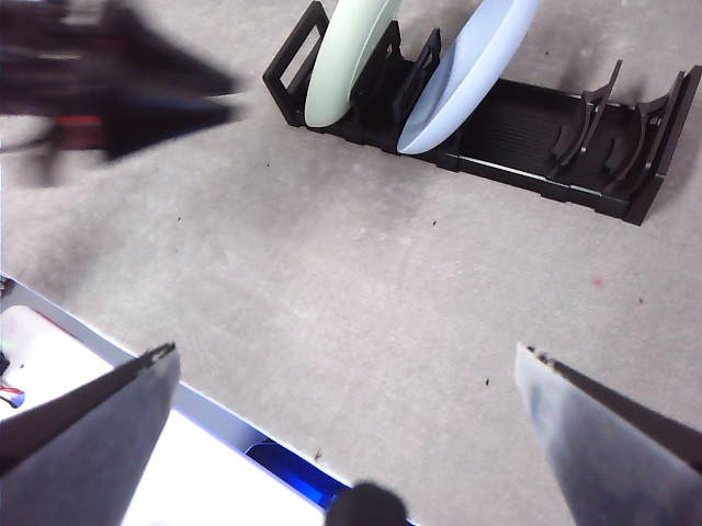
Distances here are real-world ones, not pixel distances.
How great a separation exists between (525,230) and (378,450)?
9.70 inches

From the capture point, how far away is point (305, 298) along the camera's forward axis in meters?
0.504

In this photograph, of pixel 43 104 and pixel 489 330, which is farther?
pixel 489 330

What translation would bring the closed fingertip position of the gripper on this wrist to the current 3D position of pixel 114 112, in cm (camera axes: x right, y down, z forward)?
(-14.6, -11.5, 16.4)

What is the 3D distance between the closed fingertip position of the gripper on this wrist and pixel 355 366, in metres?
0.338

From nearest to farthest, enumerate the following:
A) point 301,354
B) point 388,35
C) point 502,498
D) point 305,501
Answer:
point 502,498 < point 305,501 < point 301,354 < point 388,35

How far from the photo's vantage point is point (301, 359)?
47.9 centimetres

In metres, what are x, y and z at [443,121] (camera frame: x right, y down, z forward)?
(0.069, -0.115, 0.405)

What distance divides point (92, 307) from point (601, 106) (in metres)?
0.556

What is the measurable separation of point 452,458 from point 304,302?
20.2cm

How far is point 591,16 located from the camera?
55.9cm

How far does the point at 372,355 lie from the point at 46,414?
1.273ft

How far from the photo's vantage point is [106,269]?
1.900 feet

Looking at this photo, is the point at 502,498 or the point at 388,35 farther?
the point at 388,35

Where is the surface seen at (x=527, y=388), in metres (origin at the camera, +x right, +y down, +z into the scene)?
(0.044, 0.033, 0.130)

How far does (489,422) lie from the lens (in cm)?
41.8

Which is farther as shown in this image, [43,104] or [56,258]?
[56,258]

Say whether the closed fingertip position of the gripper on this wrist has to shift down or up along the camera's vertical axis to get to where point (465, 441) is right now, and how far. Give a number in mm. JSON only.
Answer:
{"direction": "down", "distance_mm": 125}

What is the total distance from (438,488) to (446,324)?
0.454 feet

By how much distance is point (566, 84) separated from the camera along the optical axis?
532 millimetres

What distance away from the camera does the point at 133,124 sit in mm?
303

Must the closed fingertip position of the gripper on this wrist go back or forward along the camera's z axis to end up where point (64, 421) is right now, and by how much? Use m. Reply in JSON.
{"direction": "back", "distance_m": 0.048}

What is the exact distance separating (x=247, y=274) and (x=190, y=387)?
0.417 feet

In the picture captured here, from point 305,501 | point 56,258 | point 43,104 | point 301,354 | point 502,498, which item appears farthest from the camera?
point 56,258

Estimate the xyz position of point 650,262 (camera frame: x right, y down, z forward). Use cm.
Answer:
(25.7, 0.1, 43.8)

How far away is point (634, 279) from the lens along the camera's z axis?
436mm

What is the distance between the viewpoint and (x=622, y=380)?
1.332ft
